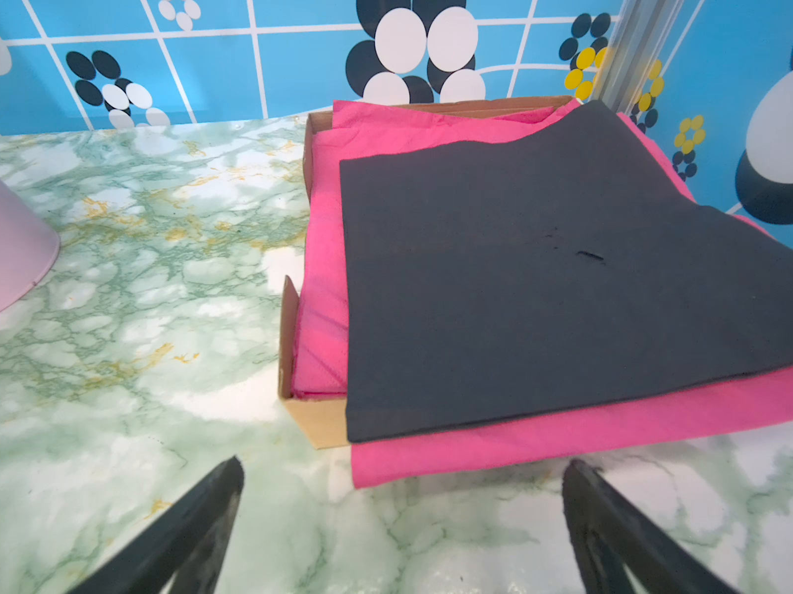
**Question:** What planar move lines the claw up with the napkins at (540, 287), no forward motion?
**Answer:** 0.06 m to the right, then 0.02 m up

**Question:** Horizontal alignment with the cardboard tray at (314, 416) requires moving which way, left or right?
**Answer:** Left

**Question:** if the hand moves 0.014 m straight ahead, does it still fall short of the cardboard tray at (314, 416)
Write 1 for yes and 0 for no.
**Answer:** 1

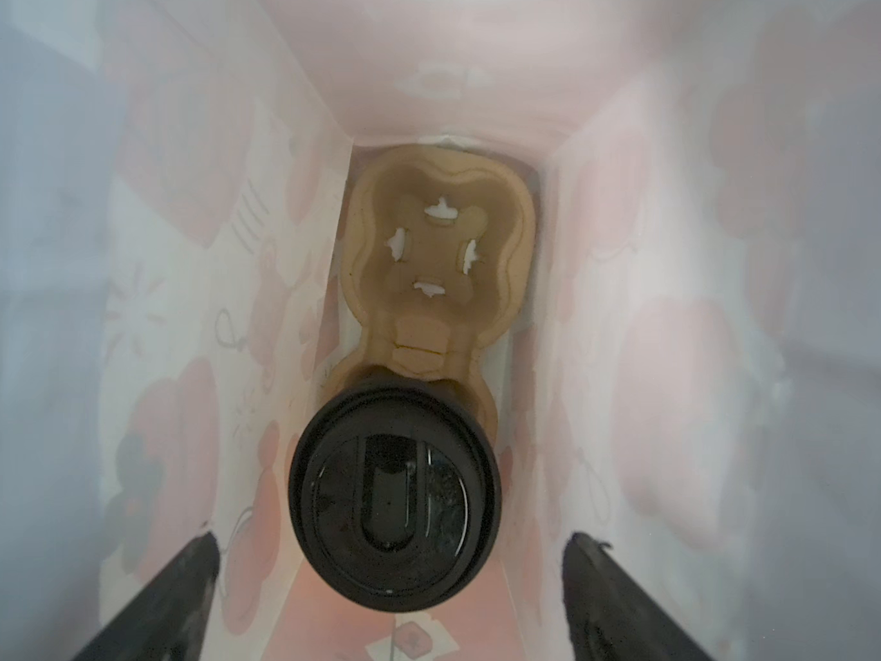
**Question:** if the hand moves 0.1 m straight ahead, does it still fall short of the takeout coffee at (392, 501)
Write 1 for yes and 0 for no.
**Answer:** 0

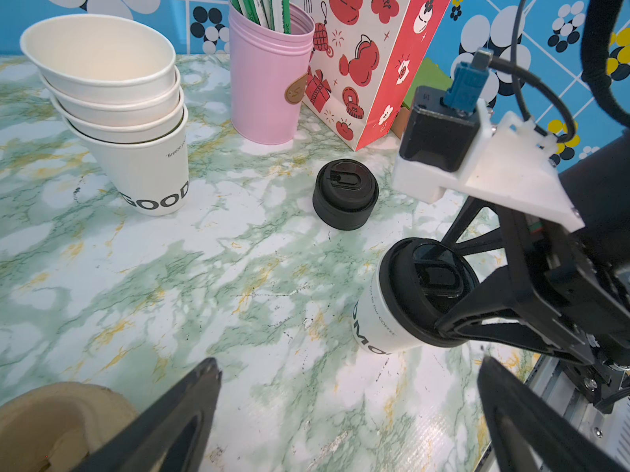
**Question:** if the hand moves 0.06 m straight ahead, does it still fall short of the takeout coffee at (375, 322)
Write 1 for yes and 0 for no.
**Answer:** 1

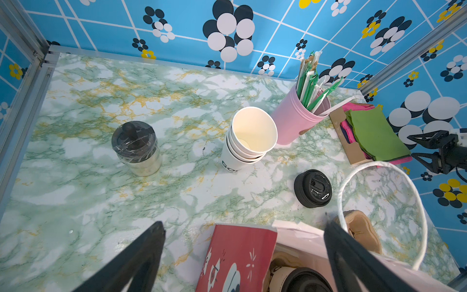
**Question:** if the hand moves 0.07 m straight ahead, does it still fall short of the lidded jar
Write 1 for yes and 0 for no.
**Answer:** 1

